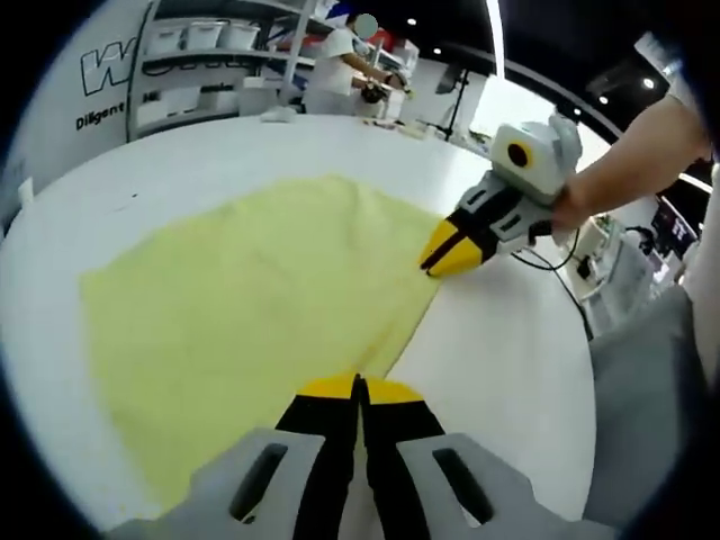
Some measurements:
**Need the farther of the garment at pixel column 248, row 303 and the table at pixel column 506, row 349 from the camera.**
table

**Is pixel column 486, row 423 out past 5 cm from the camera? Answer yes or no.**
yes

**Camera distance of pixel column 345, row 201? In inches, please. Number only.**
10.7

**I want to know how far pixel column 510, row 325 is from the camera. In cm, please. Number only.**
18.6

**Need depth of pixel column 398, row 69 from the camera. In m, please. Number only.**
3.382

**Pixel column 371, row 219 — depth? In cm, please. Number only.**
25.4

